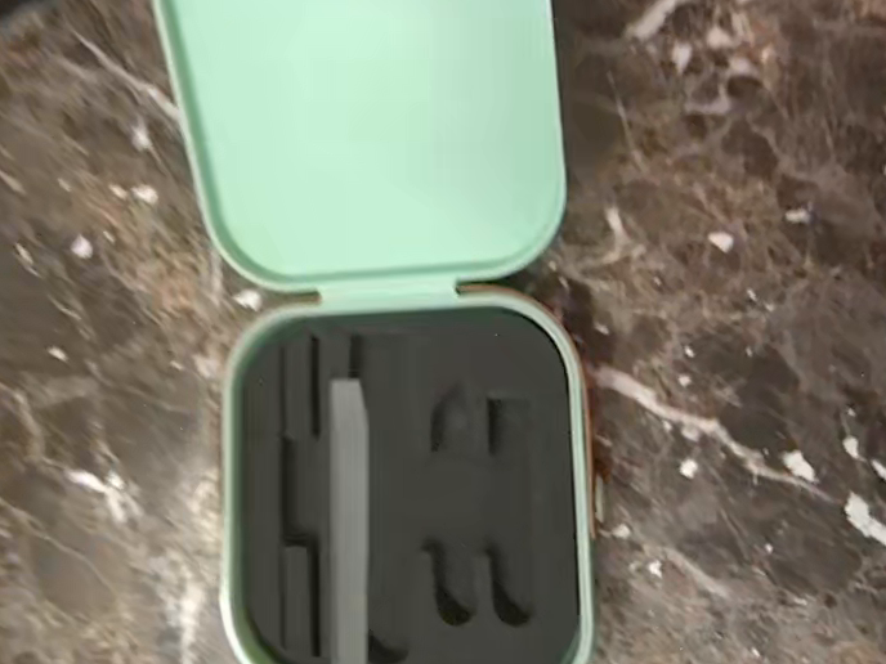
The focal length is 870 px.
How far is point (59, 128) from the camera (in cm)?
32.3
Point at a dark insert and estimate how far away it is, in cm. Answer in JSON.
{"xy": [464, 375], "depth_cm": 24.9}
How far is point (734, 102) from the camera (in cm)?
24.6
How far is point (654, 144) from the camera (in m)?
0.252
